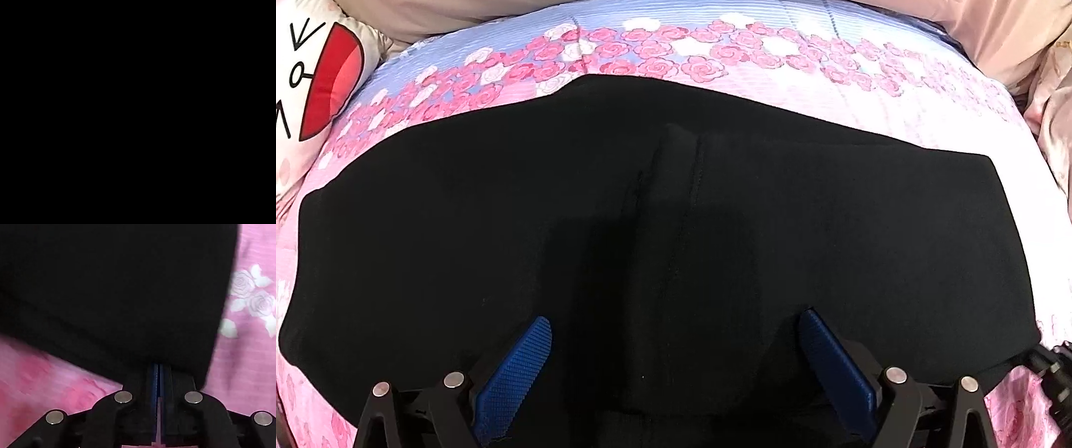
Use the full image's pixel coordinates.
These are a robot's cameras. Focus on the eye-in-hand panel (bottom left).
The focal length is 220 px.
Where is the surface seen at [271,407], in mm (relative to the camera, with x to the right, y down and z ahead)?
(79, 48, 113)

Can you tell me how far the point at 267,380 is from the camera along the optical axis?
121 mm

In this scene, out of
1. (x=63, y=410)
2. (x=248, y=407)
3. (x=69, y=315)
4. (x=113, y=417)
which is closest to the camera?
(x=113, y=417)

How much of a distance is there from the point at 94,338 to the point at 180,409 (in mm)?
97

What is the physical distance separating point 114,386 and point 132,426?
0.08m

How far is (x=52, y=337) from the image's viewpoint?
177 millimetres

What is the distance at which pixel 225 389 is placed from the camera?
0.13 metres

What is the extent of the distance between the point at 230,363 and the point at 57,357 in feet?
0.43

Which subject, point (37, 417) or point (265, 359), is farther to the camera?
point (37, 417)

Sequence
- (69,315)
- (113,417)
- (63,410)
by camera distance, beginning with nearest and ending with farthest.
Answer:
(113,417) → (63,410) → (69,315)

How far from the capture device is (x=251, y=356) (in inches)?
5.14

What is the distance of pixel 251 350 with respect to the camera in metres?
0.13

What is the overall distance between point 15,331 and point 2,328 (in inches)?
0.94

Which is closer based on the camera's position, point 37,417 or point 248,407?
point 248,407

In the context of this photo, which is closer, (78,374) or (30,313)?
(78,374)

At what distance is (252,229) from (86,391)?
0.21m

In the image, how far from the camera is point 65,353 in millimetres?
169

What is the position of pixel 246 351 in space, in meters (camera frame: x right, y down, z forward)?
(0.071, 0.012, 0.133)

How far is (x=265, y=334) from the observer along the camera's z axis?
0.13 m

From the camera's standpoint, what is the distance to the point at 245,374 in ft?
0.42

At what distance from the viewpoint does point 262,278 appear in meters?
0.15

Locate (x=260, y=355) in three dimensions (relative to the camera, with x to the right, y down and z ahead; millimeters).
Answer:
(79, 15, 129)
